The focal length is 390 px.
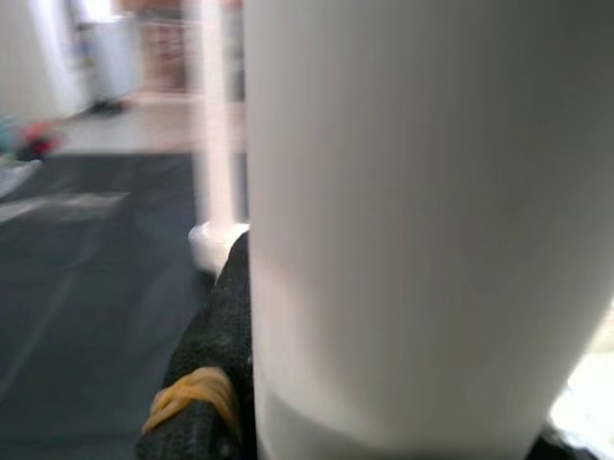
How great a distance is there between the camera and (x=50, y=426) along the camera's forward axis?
245mm

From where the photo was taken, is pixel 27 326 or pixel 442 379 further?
pixel 27 326

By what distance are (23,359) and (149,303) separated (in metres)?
0.095

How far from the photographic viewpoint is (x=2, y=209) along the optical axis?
1.543 feet

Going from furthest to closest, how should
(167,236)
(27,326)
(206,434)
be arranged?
(167,236), (27,326), (206,434)

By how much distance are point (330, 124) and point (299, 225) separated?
0.020 meters

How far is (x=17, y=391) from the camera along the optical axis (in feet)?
0.869

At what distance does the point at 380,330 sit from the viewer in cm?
7.3

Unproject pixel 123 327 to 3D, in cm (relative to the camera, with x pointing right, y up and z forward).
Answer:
(-15.2, -8.4, 32.0)

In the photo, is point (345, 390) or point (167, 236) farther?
point (167, 236)

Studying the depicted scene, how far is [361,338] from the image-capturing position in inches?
2.85

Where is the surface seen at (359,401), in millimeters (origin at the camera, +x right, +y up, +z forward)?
(10, -33, 73)

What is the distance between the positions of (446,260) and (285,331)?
0.117 feet

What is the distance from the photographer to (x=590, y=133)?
0.236ft

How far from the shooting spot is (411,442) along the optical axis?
72 millimetres

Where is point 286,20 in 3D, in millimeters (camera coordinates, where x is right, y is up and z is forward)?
(-3, 32, 61)

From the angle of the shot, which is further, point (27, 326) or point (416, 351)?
point (27, 326)

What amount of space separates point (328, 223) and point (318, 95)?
0.081ft

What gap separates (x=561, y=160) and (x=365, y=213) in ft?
0.125

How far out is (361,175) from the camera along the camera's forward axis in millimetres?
76

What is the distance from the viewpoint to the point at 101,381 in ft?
0.902

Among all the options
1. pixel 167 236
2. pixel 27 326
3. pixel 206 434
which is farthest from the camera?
pixel 167 236
